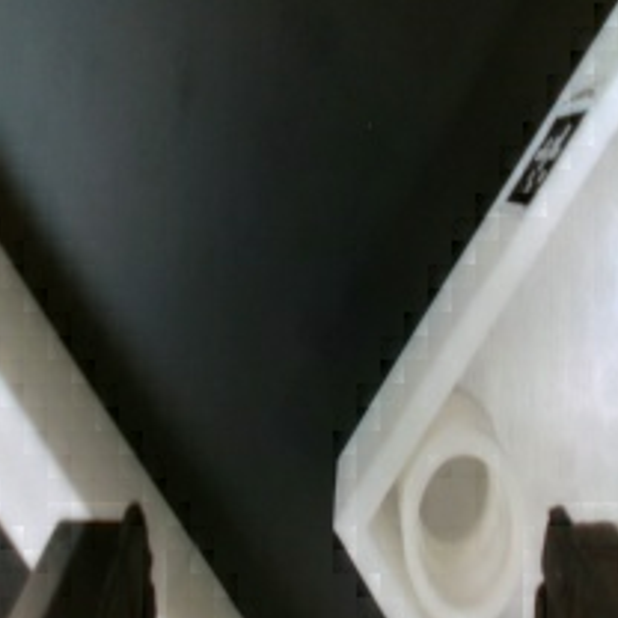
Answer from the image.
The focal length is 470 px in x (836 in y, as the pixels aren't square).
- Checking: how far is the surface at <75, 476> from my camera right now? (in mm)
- It's roughly 143 mm from the lens.
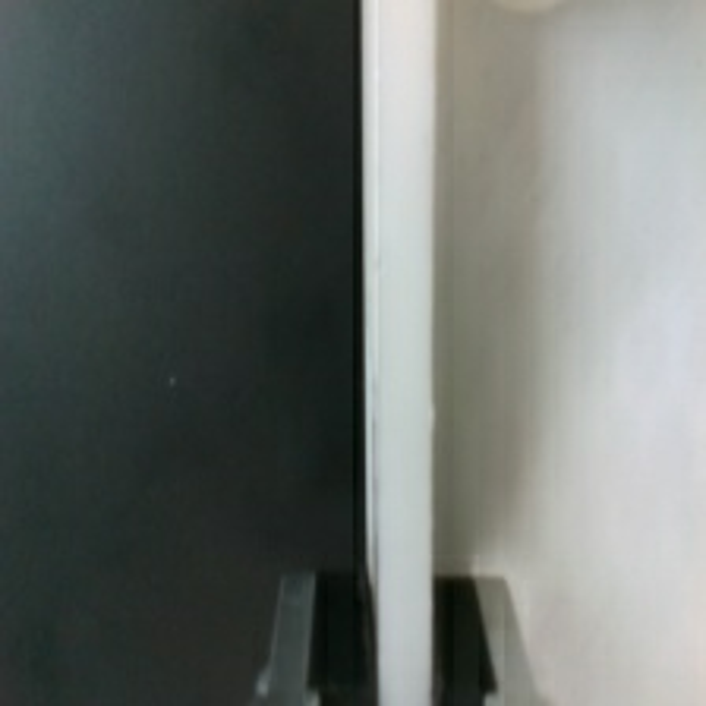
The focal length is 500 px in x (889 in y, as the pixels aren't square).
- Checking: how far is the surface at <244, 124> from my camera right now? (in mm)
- It's roughly 89 mm from the lens.
